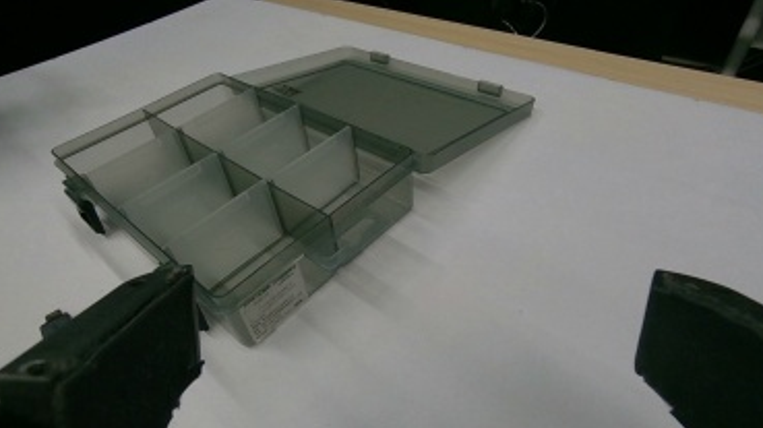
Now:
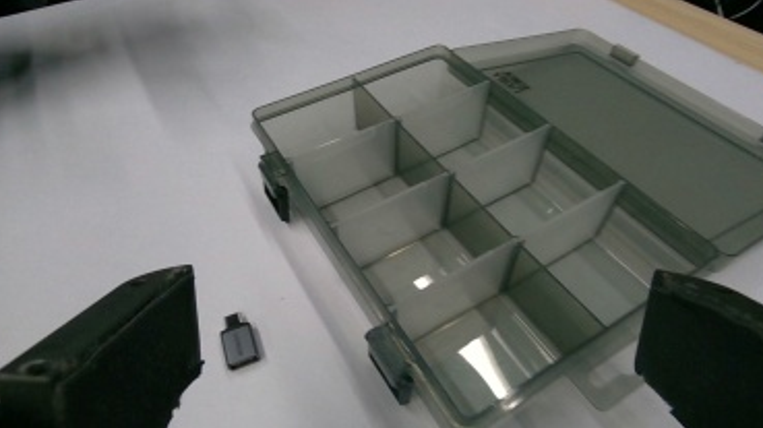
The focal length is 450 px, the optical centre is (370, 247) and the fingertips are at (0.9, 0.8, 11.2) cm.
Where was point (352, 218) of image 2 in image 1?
[136, 200]
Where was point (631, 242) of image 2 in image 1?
[376, 172]
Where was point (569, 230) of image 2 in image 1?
[323, 174]
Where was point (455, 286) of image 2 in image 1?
[227, 227]
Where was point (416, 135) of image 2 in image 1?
[193, 135]
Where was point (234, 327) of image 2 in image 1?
[53, 320]
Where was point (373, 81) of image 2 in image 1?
[165, 110]
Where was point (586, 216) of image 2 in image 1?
[332, 159]
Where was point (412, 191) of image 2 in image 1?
[188, 171]
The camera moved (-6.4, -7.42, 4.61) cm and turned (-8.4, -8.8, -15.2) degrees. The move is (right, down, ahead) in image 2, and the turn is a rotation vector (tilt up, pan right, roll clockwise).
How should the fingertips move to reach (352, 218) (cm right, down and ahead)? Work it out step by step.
Same point in image 1: (136, 200)
Lens distortion: small
Corrected for the turn = (136, 200) rotated by (8.4, 8.8, 15.2) degrees = (239, 88)
Shift in y = 88 − 218 = -130 px
Pixels from centre = 88 − 247 = -159 px
Depth = (focal length × move down − pixels from centre × move ahead) / shift = (450 × (-7.42) − (-159) × 4.61) / (-130) = (-3339 − (-732.99)) / (-130) = -2606.01 / (-130) = 20.0 cm
Right of the camera = (x − centre x) × depth / focal length = (352 − 370) × 20.0 / 450 = -0.8 cm
Down from the camera = (y − centre y) × depth / focal length = (218 − 247) × 20.0 / 450 = -1.3 cm
From the fingertips = (right, down, depth) − fingertips = (-0.8, -1.3, 20.0) − (0.9, 0.8, 11.2) = (-1.7, -2.1, 8.8) cm
Between the fingers? no
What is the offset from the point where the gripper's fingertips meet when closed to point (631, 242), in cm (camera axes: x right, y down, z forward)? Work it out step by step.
Same point in image 1: (376, 172)
Lens distortion: small
Corrected for the turn = (376, 172) rotated by (8.4, 8.8, 15.2) degrees = (476, 115)
Shift in x = 476 − 631 = -155 px
Pixels from centre = 476 − 370 = 106 px
Depth = (focal length × move right − pixels from centre × move ahead) / shift = (450 × (-6.4) − 106 × 4.61) / (-155) = (-2880 − 488.66) / (-155) = -3368.66 / (-155) = 21.7 cm
Right of the camera = (x − centre x) × depth / focal length = (631 − 370) × 21.7 / 450 = 12.6 cm
Down from the camera = (y − centre y) × depth / focal length = (242 − 247) × 21.7 / 450 = -0.2 cm
From the fingertips = (right, down, depth) − fingertips = (12.6, -0.2, 21.7) − (0.9, 0.8, 11.2) = (11.7, -1.0, 10.5) cm
Between the fingers? no
